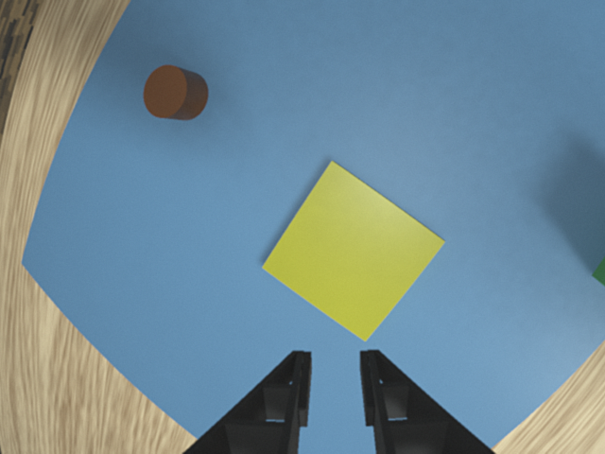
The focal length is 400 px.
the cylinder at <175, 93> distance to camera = 20 centimeters
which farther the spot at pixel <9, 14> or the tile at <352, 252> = the spot at pixel <9, 14>
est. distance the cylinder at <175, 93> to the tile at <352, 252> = 13 centimeters
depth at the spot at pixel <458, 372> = 21 centimeters
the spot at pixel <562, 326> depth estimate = 19 centimeters
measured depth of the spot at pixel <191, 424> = 27 centimeters
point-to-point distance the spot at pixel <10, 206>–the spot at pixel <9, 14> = 161 centimeters
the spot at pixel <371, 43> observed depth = 19 centimeters
